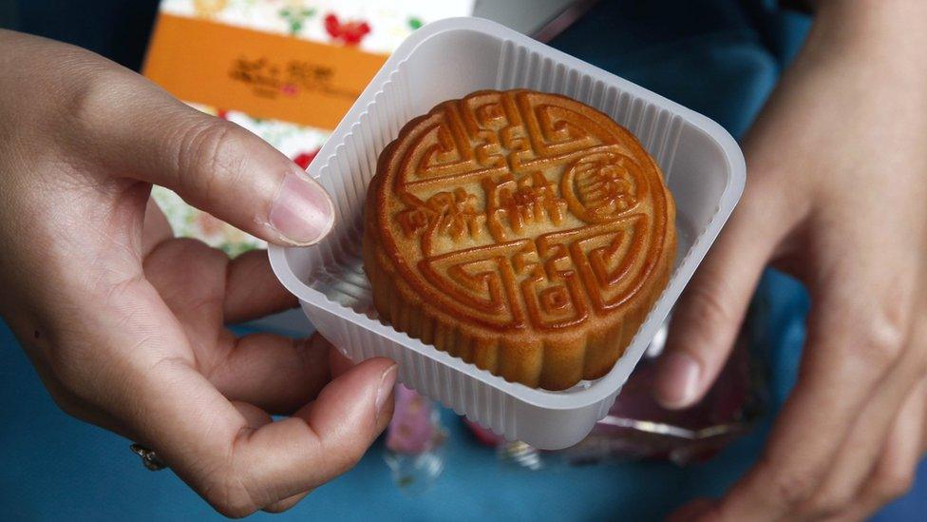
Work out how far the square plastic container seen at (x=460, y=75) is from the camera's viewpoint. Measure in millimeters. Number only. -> 307
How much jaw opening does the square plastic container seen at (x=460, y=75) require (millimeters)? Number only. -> 94
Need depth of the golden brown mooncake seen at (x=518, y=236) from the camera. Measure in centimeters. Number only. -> 27
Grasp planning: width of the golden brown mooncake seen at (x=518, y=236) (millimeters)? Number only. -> 65
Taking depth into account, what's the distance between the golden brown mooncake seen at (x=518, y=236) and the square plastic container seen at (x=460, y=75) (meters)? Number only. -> 0.06
